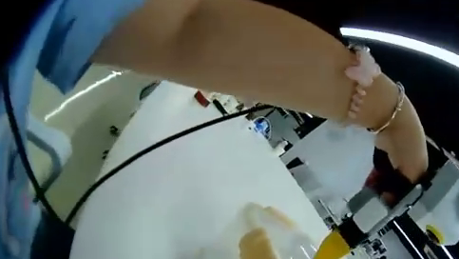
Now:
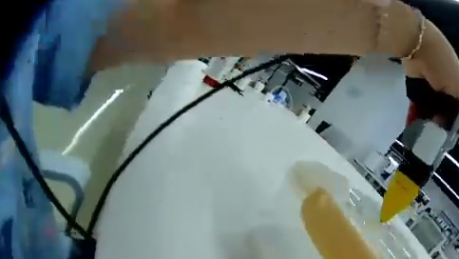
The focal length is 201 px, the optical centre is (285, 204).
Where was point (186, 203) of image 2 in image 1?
[138, 216]
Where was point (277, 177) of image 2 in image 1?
[232, 207]
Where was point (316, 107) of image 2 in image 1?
[294, 142]
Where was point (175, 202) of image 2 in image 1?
[128, 212]
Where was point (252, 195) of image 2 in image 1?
[203, 221]
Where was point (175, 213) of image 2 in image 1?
[126, 224]
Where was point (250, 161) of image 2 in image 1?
[210, 186]
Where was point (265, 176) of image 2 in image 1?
[221, 205]
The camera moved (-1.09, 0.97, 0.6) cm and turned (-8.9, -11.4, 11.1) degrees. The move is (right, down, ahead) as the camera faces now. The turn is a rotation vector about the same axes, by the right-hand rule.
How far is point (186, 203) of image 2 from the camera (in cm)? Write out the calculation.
Same point in image 1: (138, 216)
Lens distortion: too large to triangulate
Estimated depth: about 16.9 cm
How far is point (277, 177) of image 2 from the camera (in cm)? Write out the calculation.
Same point in image 1: (232, 207)
Lens distortion: small
Corrected for the turn = (232, 207) rotated by (8.9, 11.4, -11.1) degrees = (271, 182)
Shift in x = 271 - 277 = -6 px, too small to triangulate
Estimated depth: about 34.2 cm
